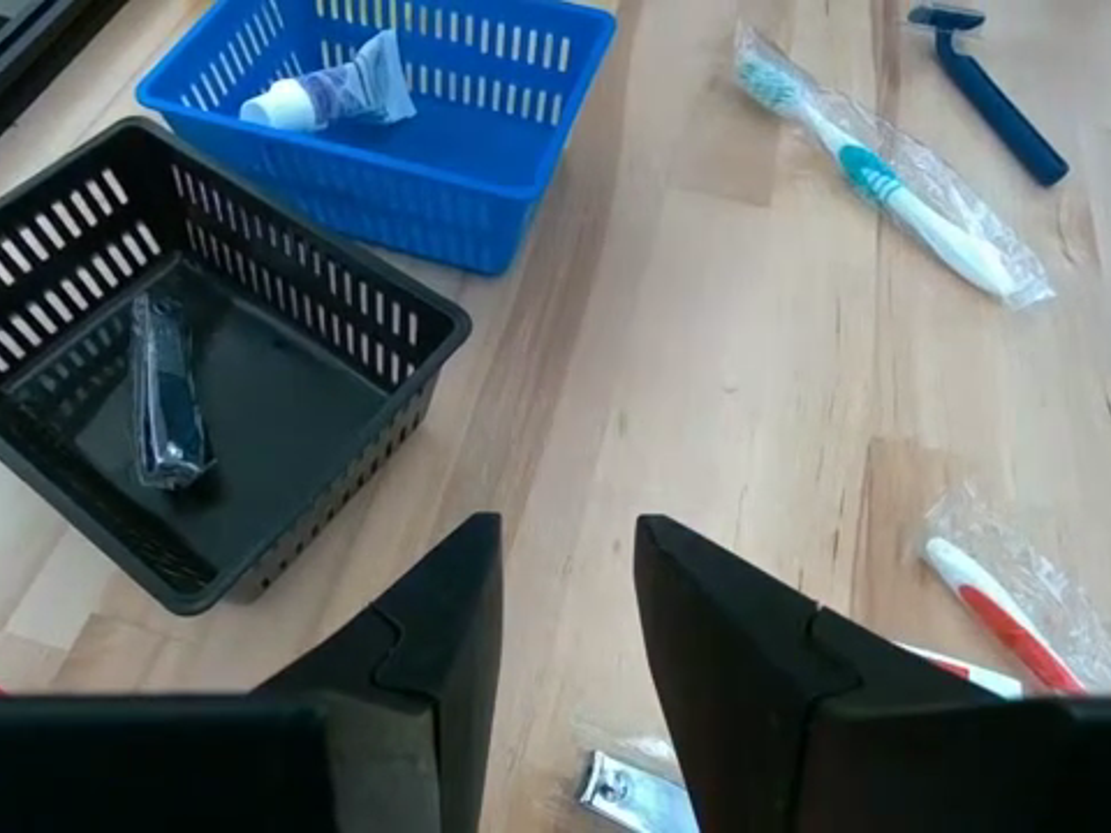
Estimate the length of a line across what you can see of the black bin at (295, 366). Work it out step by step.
Real size ≈ 11.2 cm
Edge pixels: (27, 481), (273, 204)
Size in the image = √((273 − 27)² + (481 − 204)²) = 370 px
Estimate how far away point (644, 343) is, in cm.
28.6
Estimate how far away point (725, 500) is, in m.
0.255
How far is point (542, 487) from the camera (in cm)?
25.5
